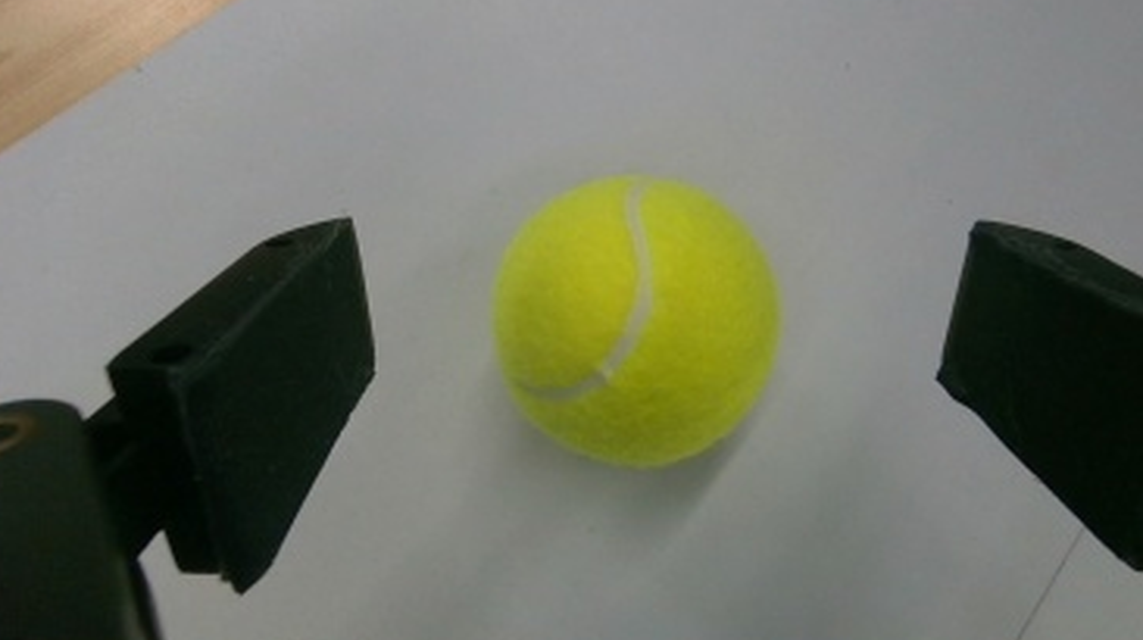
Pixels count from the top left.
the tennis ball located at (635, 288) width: 6.0cm
